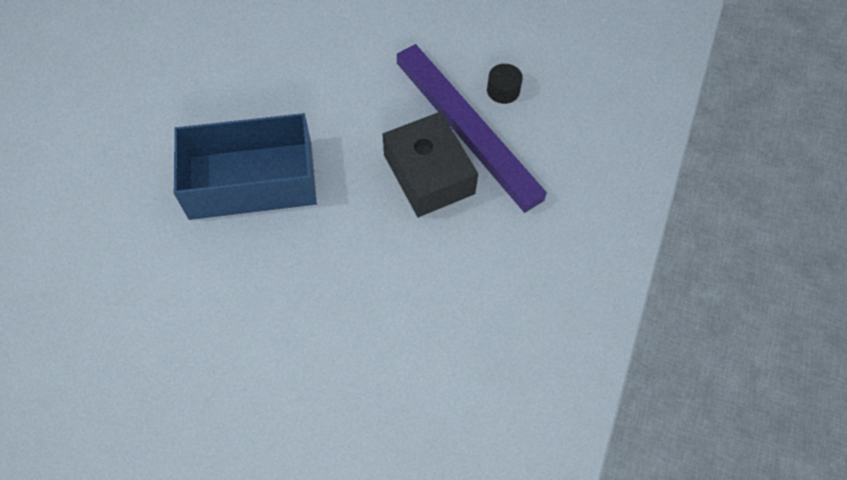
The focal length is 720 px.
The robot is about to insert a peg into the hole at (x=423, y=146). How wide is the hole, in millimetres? 17mm
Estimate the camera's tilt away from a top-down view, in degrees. 27°
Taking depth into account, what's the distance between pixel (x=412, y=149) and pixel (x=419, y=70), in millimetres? 105mm
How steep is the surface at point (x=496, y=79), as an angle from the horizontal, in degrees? 1°
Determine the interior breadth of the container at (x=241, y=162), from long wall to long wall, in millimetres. 61mm
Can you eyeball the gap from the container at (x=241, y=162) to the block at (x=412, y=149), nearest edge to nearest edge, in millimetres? 63mm
